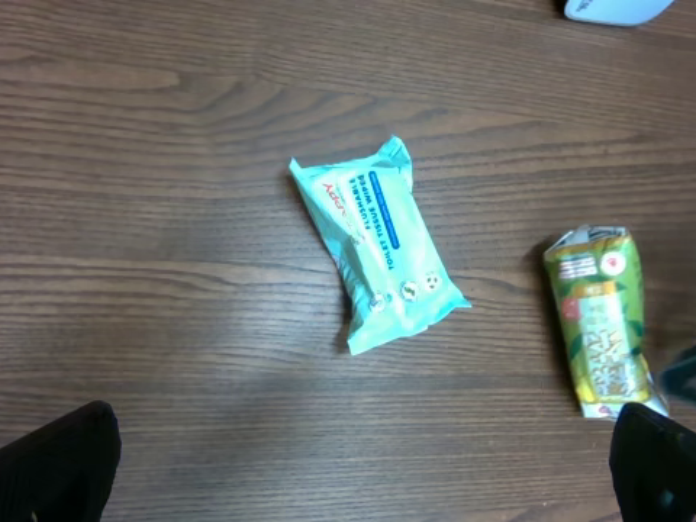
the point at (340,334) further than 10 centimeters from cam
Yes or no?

Yes

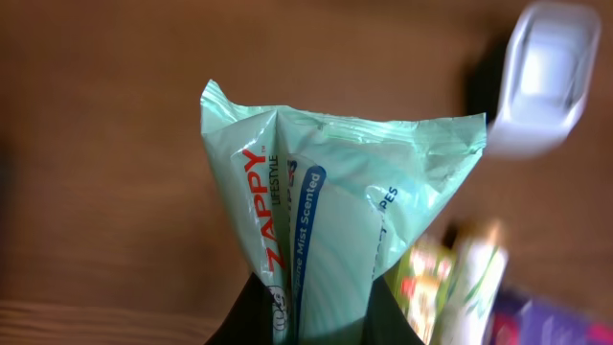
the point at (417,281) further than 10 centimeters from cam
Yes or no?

Yes

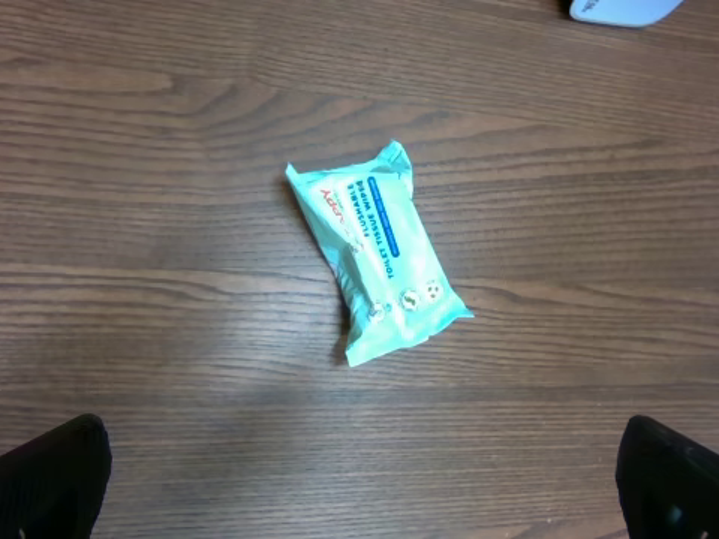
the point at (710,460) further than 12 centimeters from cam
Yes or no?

No

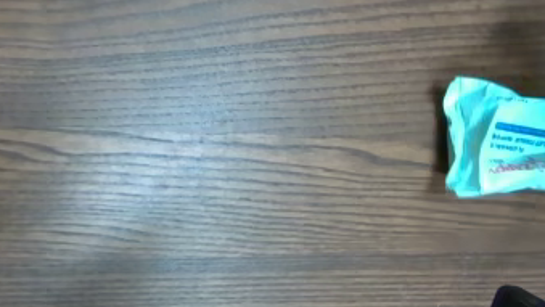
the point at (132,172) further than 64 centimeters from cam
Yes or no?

No

